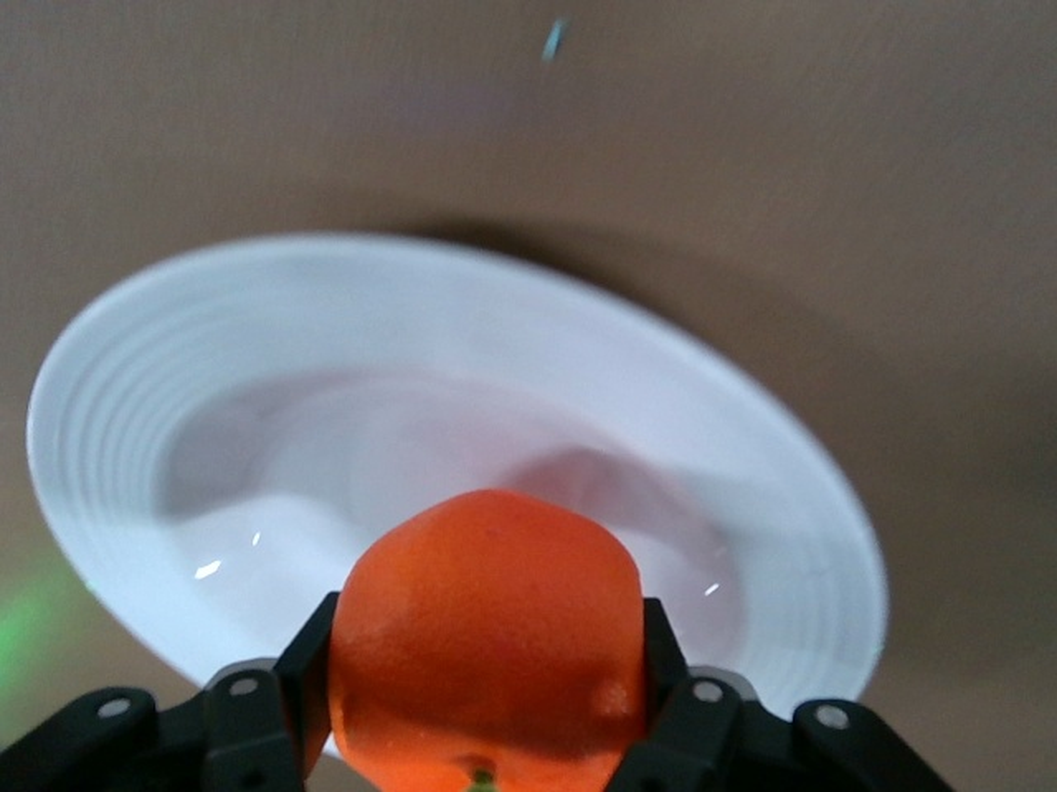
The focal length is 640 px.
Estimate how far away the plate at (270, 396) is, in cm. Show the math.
True size: about 18.6 cm
Edges: (28, 445), (851, 490)
Apparent size = sqrt((851 - 28)^2 + (490 - 445)^2) = 824 px
Depth = focal length * true size / apparent size = 640 * 18.6 / 824 = 14.4 cm
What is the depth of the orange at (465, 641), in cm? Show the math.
True size: about 6.1 cm
Edges: (332, 641), (643, 641)
Apparent size = 643 - 332 = 311 px
Depth = focal length * true size / apparent size = 640 * 6.1 / 311 = 12.6 cm
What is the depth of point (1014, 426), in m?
0.138
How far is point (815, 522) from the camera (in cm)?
13.8
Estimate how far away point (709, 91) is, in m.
0.110
